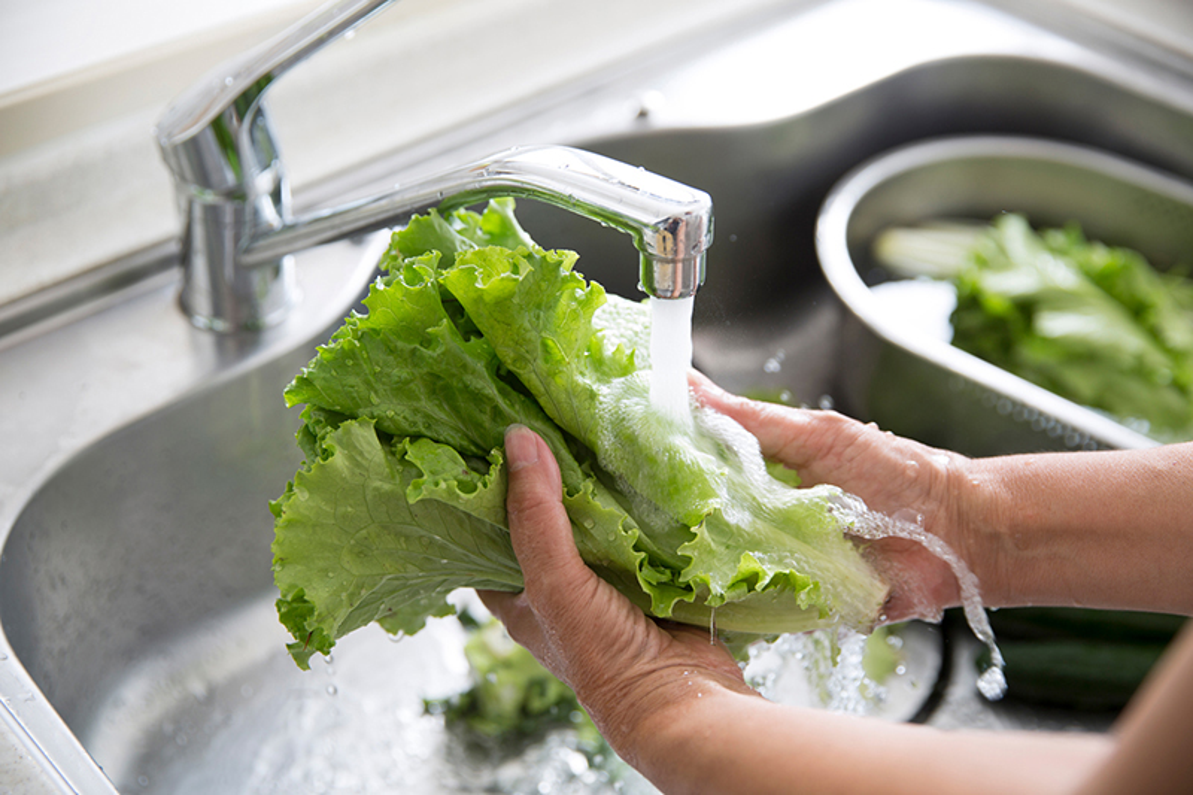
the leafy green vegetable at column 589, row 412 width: 164 millimeters
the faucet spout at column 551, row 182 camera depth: 609 millimeters
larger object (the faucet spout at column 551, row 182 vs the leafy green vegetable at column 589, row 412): the leafy green vegetable
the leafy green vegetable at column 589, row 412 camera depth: 642 millimeters
